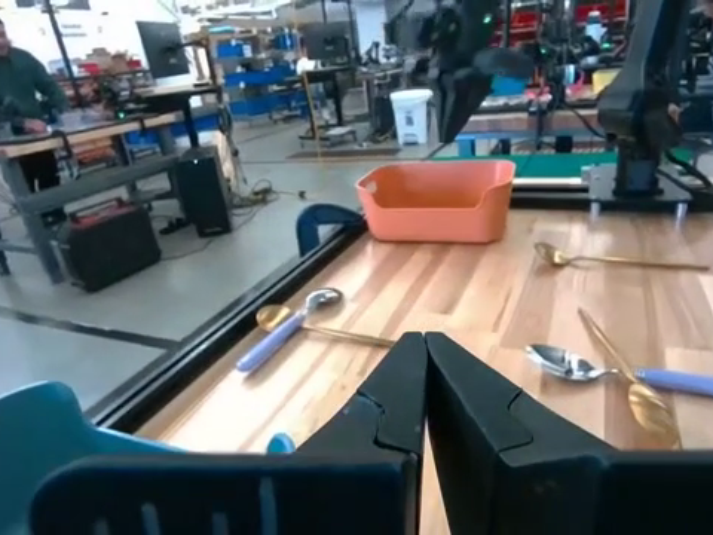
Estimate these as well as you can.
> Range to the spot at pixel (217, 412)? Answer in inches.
Roughly 14.8 inches
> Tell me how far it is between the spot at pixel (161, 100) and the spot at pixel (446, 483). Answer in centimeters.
Roughly 433.9 centimeters
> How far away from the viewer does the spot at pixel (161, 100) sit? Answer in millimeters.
Roughly 3894 millimeters
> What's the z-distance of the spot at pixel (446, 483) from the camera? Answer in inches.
Roughly 3.2 inches
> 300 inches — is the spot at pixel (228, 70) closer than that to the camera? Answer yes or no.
Yes
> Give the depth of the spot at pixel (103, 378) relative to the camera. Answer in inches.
Roughly 82.1 inches
